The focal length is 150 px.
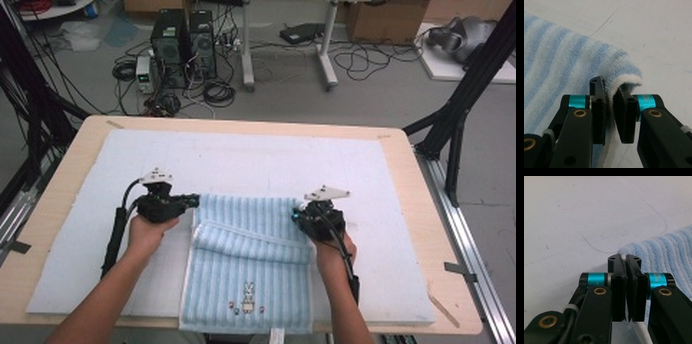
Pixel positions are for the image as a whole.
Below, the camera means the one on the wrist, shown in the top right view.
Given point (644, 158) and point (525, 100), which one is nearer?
point (644, 158)

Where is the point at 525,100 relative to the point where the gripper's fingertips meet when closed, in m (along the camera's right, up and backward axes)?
(-0.063, -0.007, -0.002)

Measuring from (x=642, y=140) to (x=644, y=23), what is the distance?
17.2 centimetres

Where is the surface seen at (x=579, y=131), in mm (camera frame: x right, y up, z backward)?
(-11, -18, -58)

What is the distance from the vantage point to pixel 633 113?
0.079 meters

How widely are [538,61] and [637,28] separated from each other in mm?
132

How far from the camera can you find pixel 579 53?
114 mm

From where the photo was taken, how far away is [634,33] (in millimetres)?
194

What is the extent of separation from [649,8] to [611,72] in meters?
0.167

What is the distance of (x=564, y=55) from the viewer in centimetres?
11.9

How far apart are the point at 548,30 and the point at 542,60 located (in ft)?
0.093

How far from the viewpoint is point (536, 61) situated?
5.19 inches

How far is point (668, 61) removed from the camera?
175 millimetres

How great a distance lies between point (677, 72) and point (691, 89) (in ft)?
0.071

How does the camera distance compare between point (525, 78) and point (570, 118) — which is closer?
point (570, 118)

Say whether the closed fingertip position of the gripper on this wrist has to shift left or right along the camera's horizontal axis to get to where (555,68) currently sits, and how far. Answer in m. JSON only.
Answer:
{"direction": "left", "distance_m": 0.040}

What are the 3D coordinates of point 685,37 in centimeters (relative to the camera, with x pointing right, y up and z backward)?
(9.4, 5.7, -19.7)

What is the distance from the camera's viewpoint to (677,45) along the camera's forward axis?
0.188 m

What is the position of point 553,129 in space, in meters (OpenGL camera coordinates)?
(-0.024, -0.020, -0.065)

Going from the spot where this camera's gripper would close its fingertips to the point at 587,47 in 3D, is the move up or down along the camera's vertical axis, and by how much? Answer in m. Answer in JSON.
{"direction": "up", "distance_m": 0.033}

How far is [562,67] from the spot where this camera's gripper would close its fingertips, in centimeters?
3.9

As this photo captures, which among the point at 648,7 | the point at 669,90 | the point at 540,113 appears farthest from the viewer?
the point at 648,7

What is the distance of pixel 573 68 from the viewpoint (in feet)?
0.374

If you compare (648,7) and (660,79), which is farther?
(648,7)

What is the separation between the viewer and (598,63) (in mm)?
108

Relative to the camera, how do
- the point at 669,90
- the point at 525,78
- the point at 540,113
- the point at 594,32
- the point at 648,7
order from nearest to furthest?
the point at 540,113 < the point at 525,78 < the point at 669,90 < the point at 594,32 < the point at 648,7

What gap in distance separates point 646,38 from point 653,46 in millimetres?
14
